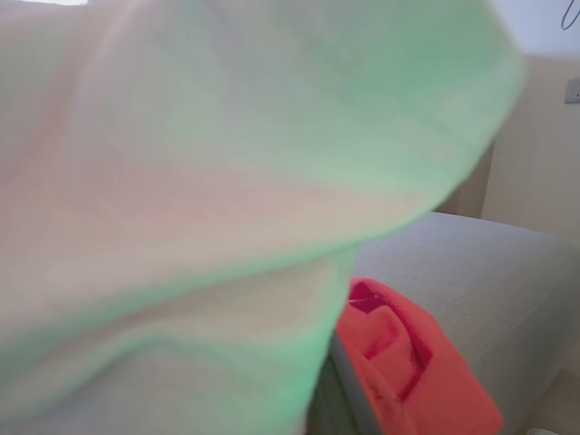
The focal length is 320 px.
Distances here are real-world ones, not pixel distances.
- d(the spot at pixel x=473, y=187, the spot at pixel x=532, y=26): 555 mm.
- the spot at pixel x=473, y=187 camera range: 1258 mm.
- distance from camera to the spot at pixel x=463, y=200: 1248 mm.
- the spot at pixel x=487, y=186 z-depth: 1307 mm.
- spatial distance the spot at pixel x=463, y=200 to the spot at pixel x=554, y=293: 739 mm.
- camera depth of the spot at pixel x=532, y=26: 1124 mm.
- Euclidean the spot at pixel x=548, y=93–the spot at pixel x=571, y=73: 79 mm.
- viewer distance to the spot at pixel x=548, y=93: 1125 mm.
